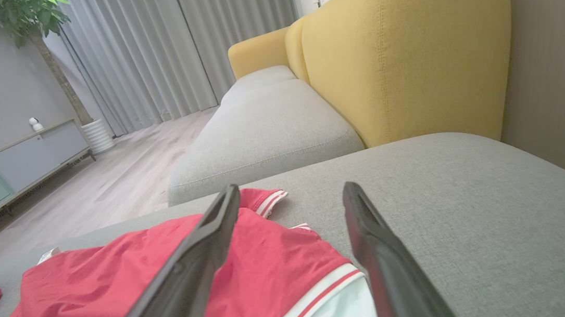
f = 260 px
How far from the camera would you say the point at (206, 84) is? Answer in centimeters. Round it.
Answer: Estimated at 367 cm.
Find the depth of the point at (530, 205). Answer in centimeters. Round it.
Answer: The camera is 25 cm from the point at (530, 205).
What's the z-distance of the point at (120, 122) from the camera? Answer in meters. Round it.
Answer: Somewhere near 3.79 m.
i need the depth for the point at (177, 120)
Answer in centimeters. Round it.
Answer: That's 360 cm.
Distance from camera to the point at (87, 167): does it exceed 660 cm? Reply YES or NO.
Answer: NO.
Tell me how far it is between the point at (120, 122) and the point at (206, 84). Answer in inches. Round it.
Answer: Around 56 in, point to point.
